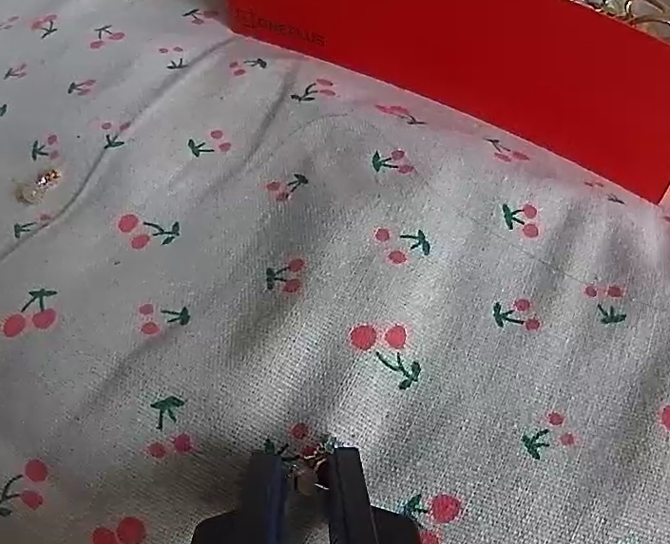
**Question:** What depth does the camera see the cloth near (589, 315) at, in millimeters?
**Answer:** Approximately 138 mm.

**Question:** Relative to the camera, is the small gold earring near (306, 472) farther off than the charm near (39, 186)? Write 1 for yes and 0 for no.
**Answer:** 0

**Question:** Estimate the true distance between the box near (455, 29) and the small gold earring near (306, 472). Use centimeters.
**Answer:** Approximately 13.3 cm.

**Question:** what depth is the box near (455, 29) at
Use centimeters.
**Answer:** Approximately 16.6 cm.

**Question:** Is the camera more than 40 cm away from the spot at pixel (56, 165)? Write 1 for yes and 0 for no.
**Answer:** 0

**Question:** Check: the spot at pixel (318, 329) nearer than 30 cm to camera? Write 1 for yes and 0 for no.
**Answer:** 1

